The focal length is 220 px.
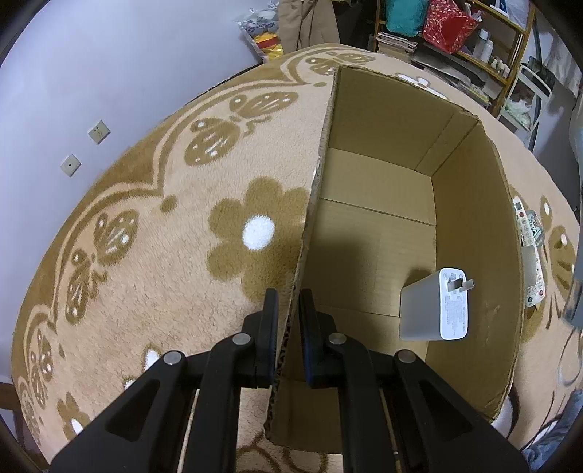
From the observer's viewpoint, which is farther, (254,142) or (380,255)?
(254,142)

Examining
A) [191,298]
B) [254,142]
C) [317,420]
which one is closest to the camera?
[317,420]

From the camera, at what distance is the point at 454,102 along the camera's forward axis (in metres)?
0.292

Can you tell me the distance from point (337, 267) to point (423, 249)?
0.308ft

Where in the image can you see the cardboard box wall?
[299, 277]

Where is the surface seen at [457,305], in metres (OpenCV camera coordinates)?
(0.119, 0.048, 0.120)

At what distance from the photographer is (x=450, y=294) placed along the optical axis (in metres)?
0.124

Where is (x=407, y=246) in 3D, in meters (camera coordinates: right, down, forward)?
(0.115, 0.008, 0.198)

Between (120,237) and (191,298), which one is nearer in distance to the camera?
(191,298)

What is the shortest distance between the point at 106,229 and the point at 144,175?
9.6cm

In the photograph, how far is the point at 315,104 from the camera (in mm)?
289

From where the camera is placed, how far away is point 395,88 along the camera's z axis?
0.141m

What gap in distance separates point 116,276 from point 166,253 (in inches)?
3.06

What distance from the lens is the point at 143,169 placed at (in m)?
0.277

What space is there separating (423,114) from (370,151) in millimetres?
79

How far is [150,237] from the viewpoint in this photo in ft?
0.722

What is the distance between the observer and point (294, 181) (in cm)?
23.4

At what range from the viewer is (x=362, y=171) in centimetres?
22.7
